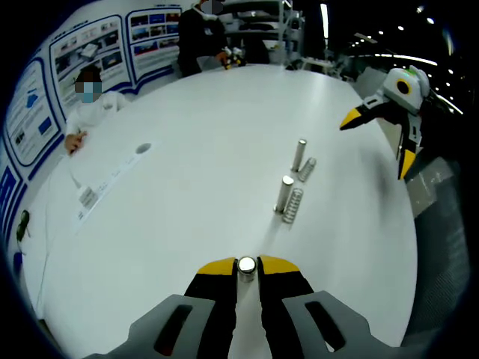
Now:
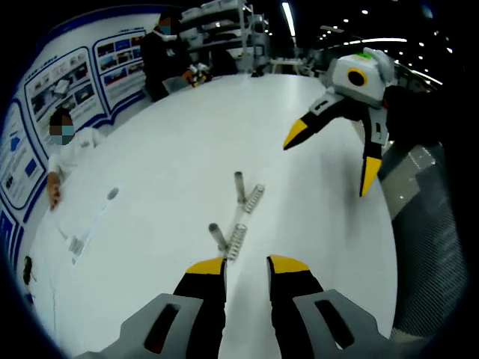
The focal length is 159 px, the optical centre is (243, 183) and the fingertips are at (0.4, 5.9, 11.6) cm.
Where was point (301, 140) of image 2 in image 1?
[354, 125]
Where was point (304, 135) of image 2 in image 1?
[357, 122]
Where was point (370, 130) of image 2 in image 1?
[408, 130]
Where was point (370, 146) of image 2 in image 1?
[408, 142]
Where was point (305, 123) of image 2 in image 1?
[359, 112]
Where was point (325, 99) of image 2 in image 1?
[374, 98]
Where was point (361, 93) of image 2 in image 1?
[405, 100]
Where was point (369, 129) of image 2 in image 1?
[407, 130]
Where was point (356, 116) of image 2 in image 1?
[394, 119]
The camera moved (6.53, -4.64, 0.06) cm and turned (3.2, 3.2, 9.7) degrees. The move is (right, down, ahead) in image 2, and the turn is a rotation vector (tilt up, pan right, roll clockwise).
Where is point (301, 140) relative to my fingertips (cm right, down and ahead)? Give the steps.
Match in image 1: (354, 125)
Lens distortion: too large to triangulate
Depth ≈ 20.9 cm
Right of the camera ≈ 8.1 cm
Down from the camera ≈ -6.1 cm
Offset = (right, down, depth) - fingertips = (8.1, -6.1, 20.9) - (0.4, 5.9, 11.6) = (7.7, -12.0, 9.3) cm
Between the fingers? no
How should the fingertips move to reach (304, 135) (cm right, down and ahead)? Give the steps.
Match in image 1: (357, 122)
Lens distortion: too large to triangulate
Depth ≈ 20.5 cm
Right of the camera ≈ 8.6 cm
Down from the camera ≈ -6.7 cm
Offset = (right, down, depth) - fingertips = (8.6, -6.7, 20.5) - (0.4, 5.9, 11.6) = (8.2, -12.6, 8.9) cm
Between the fingers? no
